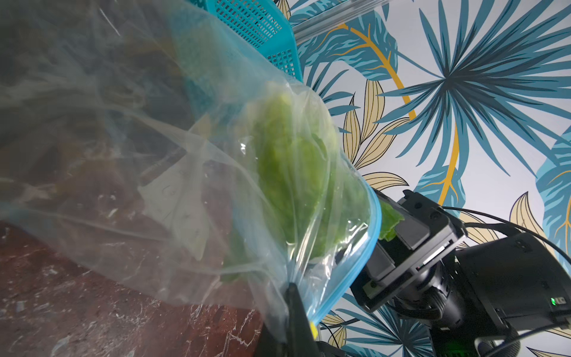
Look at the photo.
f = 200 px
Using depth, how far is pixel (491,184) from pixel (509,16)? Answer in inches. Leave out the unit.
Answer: 14.6
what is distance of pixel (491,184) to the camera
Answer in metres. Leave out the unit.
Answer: 0.493
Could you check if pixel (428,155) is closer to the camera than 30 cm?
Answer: no
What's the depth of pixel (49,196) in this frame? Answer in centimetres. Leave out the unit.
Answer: 16.7
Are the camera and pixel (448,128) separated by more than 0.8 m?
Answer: no
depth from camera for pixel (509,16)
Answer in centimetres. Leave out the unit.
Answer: 46.7
